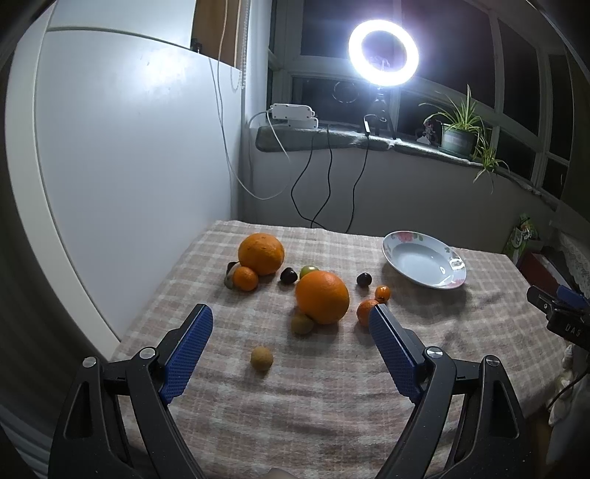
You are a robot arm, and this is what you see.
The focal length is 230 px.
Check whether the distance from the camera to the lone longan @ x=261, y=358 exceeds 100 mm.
yep
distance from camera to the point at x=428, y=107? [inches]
41.8 in
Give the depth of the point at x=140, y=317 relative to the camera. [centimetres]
26.4 cm
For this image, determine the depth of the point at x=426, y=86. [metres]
0.982 m
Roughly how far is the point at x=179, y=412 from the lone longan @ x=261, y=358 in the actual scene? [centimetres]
11.1 cm
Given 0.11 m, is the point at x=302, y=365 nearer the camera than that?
nope
